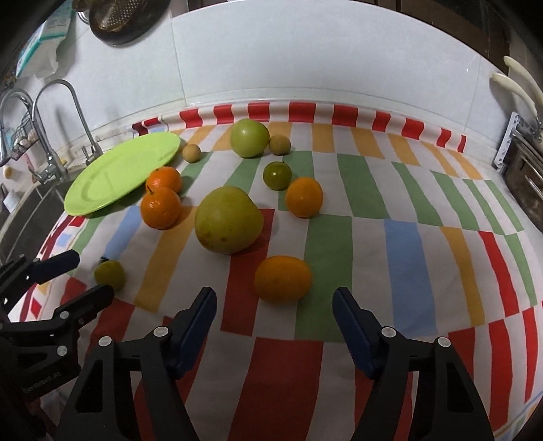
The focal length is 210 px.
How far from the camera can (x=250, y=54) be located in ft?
0.82

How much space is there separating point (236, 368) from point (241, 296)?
0.05 meters

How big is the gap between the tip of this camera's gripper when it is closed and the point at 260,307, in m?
0.01

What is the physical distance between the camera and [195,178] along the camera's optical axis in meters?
0.23

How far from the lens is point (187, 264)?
0.15 meters

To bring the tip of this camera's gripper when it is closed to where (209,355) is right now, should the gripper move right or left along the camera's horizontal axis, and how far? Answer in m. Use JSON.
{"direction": "left", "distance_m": 0.042}

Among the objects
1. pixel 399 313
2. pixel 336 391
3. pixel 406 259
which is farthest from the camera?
pixel 406 259

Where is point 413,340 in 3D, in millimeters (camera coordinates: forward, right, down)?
(63, 57, 44)

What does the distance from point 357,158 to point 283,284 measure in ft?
0.67

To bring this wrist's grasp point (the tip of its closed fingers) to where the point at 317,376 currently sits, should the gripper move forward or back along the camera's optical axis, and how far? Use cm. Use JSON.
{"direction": "back", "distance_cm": 3.0}

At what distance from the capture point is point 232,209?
0.13 meters

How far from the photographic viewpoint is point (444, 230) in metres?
0.16

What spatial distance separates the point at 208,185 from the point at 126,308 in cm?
15.1

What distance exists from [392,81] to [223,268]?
38.7 centimetres

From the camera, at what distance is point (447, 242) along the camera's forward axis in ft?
0.50

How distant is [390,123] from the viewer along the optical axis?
286mm

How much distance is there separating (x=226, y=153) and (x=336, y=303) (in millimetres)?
236

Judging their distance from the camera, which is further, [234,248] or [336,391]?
[234,248]

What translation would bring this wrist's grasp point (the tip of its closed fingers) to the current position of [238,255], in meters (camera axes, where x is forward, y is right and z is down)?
(0.028, -0.029, -0.020)

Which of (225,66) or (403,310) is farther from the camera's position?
(225,66)

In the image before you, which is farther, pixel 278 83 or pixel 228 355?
pixel 278 83

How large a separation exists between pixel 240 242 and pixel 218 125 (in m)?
0.29

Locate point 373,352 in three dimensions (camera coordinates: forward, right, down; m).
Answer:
(0.062, 0.036, 0.044)

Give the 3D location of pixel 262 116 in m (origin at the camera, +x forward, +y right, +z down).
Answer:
(0.323, -0.021, -0.204)

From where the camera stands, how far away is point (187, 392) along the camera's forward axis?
0.09 m

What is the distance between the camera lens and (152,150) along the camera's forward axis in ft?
0.93

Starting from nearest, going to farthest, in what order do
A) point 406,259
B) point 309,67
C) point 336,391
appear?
point 336,391 < point 406,259 < point 309,67
